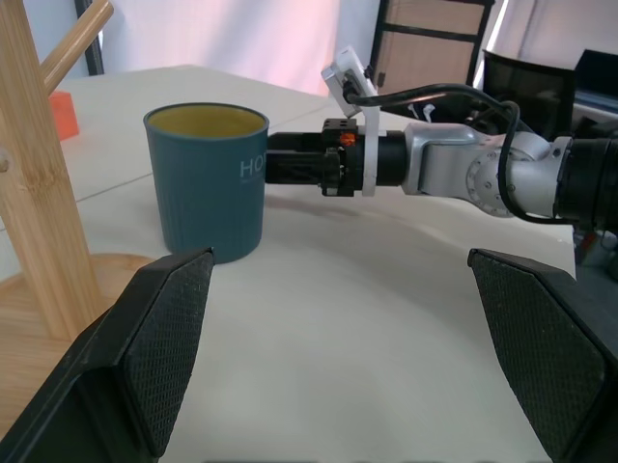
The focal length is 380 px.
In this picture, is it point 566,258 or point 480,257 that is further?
point 566,258

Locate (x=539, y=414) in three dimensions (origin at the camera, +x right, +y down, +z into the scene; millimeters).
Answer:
(43, 34, 71)

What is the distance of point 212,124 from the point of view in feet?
0.894

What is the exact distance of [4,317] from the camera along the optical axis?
0.208 meters

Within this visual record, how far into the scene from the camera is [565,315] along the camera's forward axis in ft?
0.218

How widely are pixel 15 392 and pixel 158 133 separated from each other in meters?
0.152

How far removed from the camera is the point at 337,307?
0.854ft

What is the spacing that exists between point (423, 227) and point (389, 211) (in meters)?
0.036

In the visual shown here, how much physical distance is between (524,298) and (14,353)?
231mm

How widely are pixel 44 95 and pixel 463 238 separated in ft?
1.057

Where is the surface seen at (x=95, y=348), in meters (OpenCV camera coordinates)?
(-0.034, 0.018, 0.059)

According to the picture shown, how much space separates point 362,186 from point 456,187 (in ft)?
0.234

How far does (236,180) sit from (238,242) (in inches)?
2.02

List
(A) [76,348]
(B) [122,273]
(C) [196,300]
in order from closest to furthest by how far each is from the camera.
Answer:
(A) [76,348], (C) [196,300], (B) [122,273]

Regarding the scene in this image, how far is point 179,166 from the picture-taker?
0.769ft

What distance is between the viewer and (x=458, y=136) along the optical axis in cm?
28.2

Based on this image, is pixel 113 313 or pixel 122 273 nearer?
pixel 113 313

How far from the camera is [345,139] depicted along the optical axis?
11.51 inches

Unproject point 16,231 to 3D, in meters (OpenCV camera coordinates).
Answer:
(-0.123, -0.001, 0.158)

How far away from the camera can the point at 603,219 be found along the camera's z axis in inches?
9.61

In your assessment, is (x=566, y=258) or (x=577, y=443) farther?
(x=566, y=258)

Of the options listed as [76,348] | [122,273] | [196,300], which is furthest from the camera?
[122,273]

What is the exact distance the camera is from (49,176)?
6.05 inches
